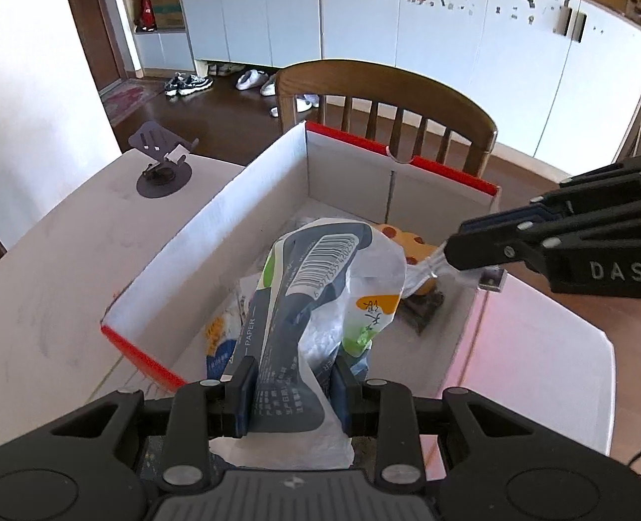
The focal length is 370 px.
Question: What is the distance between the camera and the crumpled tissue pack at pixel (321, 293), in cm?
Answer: 12.6 centimetres.

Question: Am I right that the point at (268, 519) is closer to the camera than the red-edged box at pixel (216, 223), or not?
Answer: Yes.

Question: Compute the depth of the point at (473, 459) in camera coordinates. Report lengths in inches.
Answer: 2.4 inches.

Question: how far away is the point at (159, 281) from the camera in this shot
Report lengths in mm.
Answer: 268 millimetres.

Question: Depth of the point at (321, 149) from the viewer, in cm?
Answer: 38.9 centimetres.

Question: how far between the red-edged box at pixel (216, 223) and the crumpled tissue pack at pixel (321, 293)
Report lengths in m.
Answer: 0.209 metres.

